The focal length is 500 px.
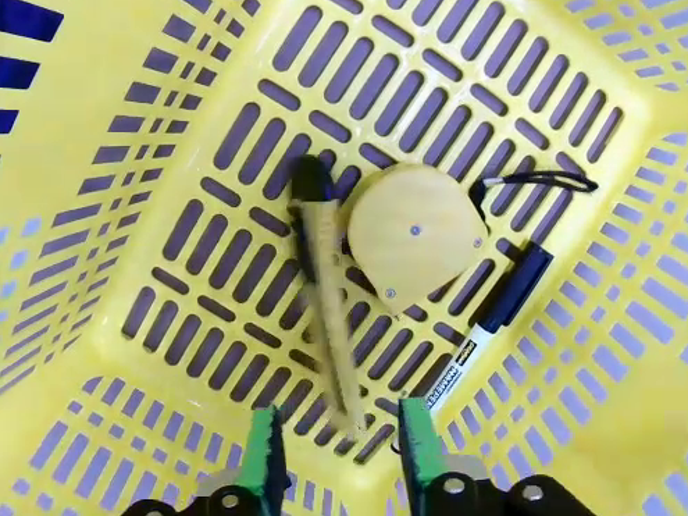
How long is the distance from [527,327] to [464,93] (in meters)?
0.120

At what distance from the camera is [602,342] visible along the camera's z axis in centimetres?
19.8

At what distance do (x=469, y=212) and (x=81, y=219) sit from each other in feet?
0.522

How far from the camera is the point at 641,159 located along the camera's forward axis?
22.6cm

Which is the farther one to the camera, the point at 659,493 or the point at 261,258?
the point at 261,258

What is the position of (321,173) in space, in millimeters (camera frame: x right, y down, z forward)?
(-10, -38, 225)

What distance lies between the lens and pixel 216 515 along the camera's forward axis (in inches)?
3.65

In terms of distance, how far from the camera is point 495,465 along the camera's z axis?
8.43 inches

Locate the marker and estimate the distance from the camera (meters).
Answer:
(496,305), 0.246 meters

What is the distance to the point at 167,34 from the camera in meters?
0.141

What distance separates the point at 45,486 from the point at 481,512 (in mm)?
177

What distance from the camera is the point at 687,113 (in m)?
0.198

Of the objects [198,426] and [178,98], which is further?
[198,426]

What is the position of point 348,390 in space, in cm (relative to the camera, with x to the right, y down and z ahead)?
(0.3, 7.0, 26.0)

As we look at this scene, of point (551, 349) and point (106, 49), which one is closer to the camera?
point (106, 49)

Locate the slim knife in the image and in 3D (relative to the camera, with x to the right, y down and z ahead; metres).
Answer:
(321, 305), at (-0.011, 0.023, 0.240)

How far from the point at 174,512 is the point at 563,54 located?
0.811 ft

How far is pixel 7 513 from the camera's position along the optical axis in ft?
0.483

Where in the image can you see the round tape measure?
(416, 238)

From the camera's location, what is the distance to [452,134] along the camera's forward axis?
0.760ft

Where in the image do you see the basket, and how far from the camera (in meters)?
(74, 292), 0.195 meters
